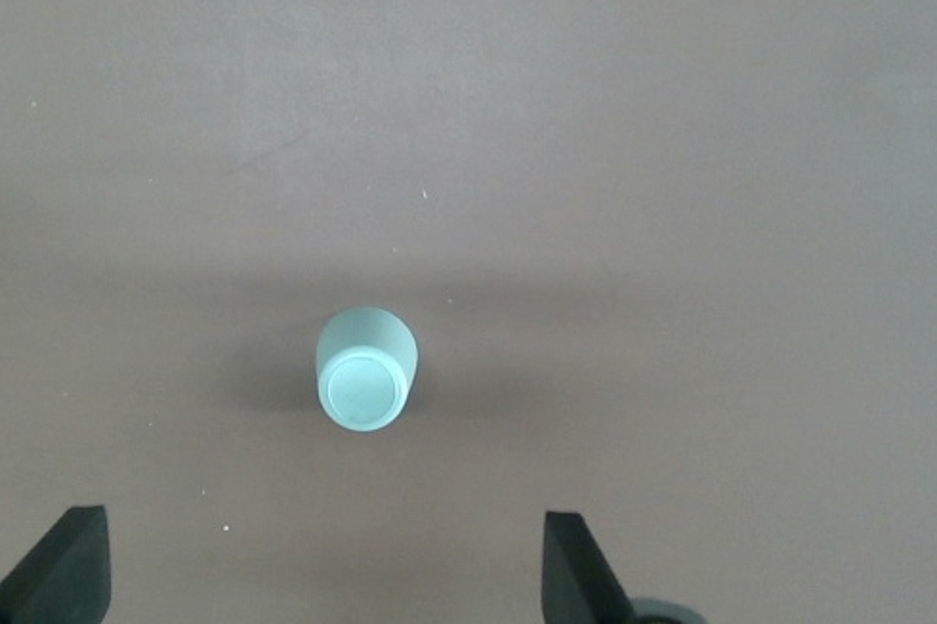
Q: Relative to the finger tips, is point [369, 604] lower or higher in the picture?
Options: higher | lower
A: lower
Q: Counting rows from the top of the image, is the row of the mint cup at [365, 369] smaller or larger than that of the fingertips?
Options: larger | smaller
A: smaller
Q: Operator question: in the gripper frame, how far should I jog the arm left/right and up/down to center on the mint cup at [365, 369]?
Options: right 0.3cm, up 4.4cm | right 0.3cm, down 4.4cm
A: right 0.3cm, down 4.4cm
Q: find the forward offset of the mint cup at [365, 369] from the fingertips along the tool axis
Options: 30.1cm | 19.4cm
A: 30.1cm
